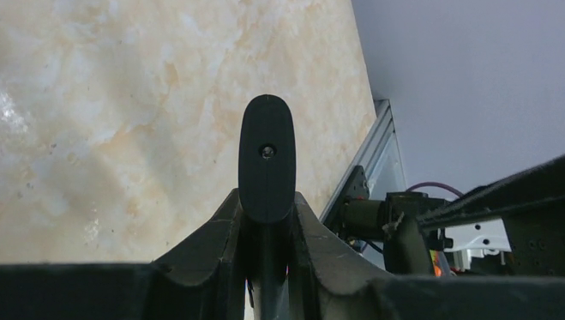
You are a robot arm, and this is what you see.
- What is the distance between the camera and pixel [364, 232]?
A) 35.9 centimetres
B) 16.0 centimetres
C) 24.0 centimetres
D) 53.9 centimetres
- D) 53.9 centimetres
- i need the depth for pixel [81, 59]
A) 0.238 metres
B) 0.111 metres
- A) 0.238 metres
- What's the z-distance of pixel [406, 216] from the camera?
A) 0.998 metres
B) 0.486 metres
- B) 0.486 metres
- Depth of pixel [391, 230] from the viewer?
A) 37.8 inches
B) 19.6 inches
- B) 19.6 inches
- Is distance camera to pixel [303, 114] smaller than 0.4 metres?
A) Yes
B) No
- B) No
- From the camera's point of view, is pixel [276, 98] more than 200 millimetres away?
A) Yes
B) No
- B) No
